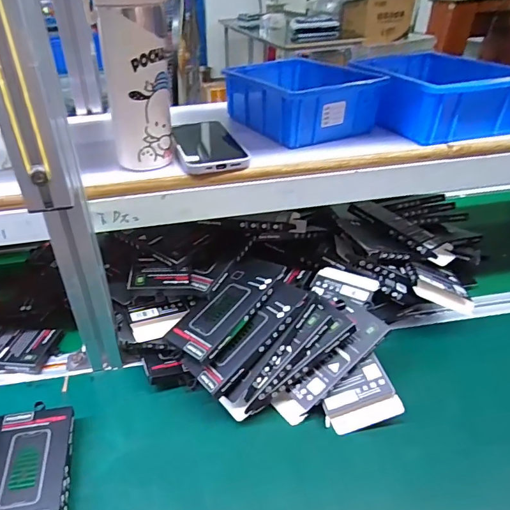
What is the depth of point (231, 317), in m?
0.502
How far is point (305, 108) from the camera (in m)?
0.532
